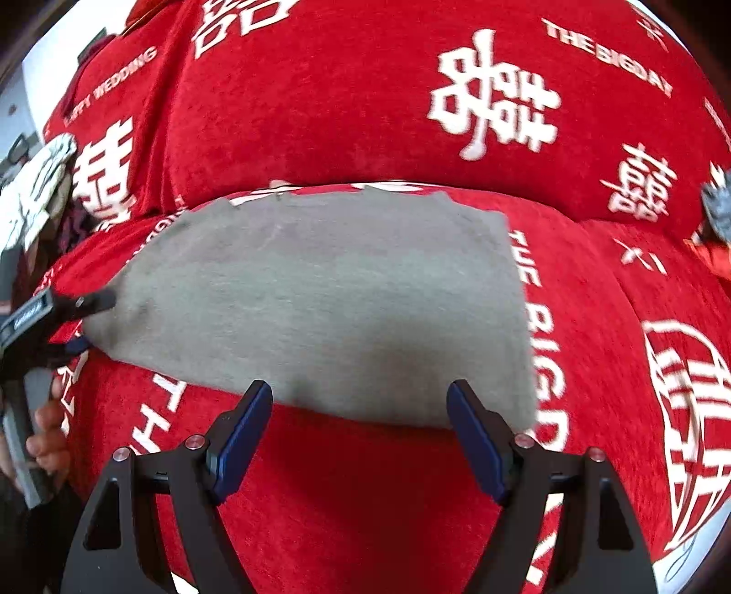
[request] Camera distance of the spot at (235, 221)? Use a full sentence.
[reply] In this image, the depth of the spot at (235, 221) is roughly 33.4 centimeters.
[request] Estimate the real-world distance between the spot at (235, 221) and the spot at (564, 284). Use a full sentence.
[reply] Measured point to point, the spot at (235, 221) and the spot at (564, 284) are 39.0 centimeters apart.
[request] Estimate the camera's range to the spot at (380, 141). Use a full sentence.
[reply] Looking through the camera, the spot at (380, 141) is about 33.7 centimeters away.
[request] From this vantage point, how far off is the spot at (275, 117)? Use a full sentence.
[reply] Looking through the camera, the spot at (275, 117) is about 32.6 centimeters away.
